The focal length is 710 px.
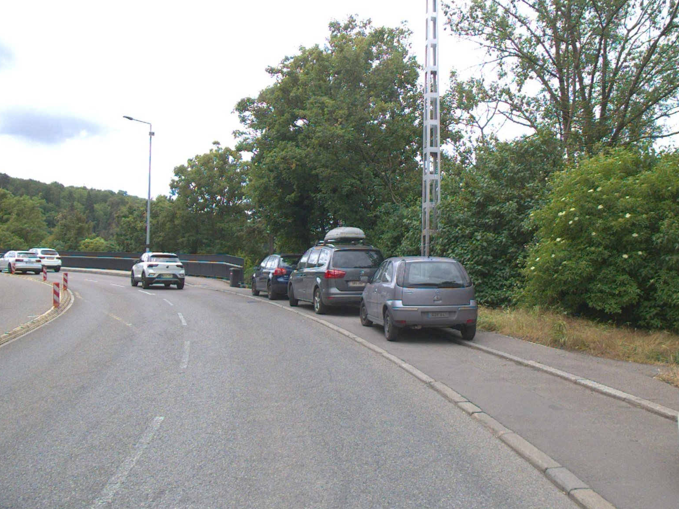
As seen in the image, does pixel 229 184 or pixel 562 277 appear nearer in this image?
pixel 562 277

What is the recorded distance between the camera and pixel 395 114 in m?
21.3

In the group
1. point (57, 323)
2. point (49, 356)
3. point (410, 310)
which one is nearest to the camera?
point (49, 356)

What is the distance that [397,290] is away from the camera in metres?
12.2

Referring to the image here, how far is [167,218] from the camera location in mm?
53110

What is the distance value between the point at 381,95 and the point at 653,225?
35.6 feet

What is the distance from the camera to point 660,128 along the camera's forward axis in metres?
23.5

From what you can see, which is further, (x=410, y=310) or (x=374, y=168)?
(x=374, y=168)

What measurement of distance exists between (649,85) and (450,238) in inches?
478

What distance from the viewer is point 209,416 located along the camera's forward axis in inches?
271

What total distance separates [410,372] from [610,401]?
2.71 metres

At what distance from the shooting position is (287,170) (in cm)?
2465

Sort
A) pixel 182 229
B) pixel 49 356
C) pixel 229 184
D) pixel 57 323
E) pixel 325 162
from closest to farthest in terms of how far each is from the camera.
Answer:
pixel 49 356
pixel 57 323
pixel 325 162
pixel 229 184
pixel 182 229

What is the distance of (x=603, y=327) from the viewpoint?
11951mm

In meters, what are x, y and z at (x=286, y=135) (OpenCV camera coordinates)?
(-1.83, -3.92, 24.27)

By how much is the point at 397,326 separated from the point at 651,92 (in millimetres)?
15444

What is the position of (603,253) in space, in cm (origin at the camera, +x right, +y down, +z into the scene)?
(453, -2, 1211)

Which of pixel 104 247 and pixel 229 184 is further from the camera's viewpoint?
pixel 104 247

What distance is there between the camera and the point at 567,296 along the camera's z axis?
1278cm

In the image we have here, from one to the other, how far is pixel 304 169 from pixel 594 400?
18.8 m

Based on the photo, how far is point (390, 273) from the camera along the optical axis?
1300 centimetres

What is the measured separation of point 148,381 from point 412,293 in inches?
199

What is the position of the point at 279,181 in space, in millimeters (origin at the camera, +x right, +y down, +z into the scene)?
(-2263, -2640, 26968)
